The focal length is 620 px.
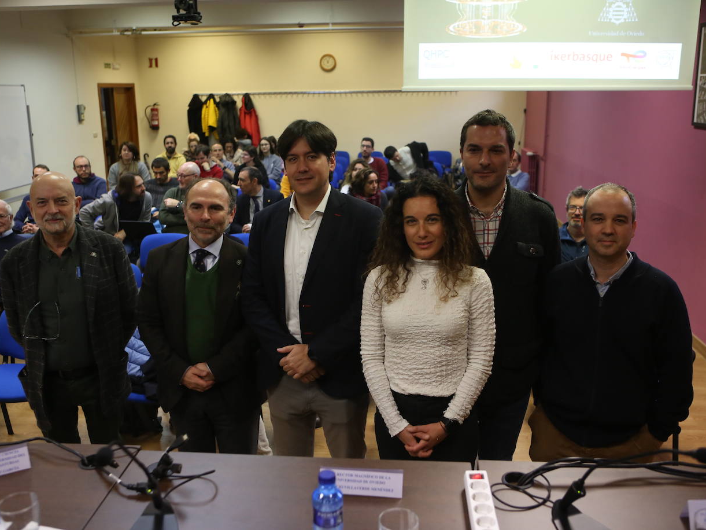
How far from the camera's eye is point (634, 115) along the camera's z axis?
5836 millimetres

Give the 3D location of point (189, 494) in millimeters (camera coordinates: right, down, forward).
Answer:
(-388, 543, 1475)

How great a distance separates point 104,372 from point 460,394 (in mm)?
1382

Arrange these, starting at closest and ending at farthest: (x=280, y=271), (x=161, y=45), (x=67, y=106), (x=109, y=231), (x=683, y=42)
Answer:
(x=280, y=271) < (x=683, y=42) < (x=109, y=231) < (x=67, y=106) < (x=161, y=45)

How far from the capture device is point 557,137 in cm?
888

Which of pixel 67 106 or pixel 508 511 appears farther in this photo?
pixel 67 106

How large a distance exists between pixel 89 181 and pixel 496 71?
4475mm

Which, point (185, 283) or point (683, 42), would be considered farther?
point (683, 42)

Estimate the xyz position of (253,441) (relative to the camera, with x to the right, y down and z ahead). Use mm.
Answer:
(-376, 669, 2357)

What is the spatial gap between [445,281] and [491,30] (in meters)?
3.02

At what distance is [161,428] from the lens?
3.46 meters

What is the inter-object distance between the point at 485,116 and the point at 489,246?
412 millimetres

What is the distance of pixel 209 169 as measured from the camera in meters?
7.36

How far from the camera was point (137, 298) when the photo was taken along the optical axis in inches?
91.6

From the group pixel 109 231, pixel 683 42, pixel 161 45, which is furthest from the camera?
pixel 161 45

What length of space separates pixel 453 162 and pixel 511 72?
6768 mm

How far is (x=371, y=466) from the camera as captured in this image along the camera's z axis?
156cm

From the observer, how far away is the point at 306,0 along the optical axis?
8.30 metres

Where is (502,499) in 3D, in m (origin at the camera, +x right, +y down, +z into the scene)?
(0.35, 0.54, 1.45)

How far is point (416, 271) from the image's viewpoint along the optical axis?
6.06 ft

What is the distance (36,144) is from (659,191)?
24.2 ft

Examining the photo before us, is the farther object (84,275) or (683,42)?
(683,42)

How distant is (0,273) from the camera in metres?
2.35
